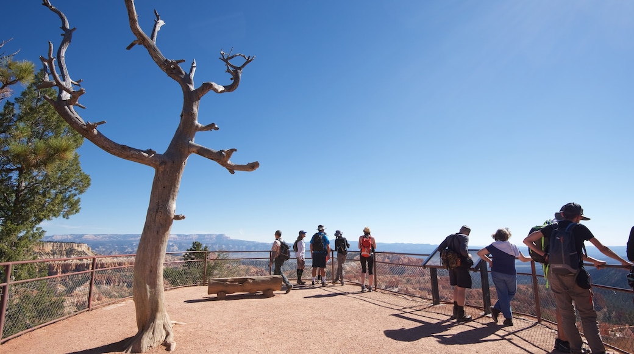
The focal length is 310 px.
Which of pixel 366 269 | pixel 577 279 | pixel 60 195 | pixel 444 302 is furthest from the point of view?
pixel 60 195

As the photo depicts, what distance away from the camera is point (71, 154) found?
7.99 m

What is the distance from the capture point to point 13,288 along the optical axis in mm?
7215

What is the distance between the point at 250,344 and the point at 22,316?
6.62m

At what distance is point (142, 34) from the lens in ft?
17.9

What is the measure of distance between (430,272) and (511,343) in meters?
2.70

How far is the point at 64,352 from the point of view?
456cm

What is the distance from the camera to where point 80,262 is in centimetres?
2684

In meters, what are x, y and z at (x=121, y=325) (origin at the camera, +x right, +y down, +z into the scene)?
(-3.76, 2.85, 5.93)

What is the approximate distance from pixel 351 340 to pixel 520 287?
4.97 meters

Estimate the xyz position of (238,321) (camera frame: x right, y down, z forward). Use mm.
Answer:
(-1548, 2849, 6082)

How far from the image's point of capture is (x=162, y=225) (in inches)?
188

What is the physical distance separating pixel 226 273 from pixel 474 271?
38.6 feet

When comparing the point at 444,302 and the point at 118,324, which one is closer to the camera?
the point at 118,324

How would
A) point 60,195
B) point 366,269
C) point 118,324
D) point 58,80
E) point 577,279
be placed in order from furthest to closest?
point 60,195 > point 366,269 > point 118,324 > point 58,80 > point 577,279

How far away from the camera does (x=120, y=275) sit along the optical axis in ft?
30.2

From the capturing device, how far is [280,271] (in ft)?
31.9

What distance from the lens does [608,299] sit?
195 inches

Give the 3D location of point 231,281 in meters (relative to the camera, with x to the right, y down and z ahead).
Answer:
(-2.33, 2.85, 8.44)

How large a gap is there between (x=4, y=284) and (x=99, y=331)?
163 cm

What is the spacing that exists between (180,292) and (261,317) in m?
4.41

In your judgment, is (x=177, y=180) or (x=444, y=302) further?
(x=444, y=302)
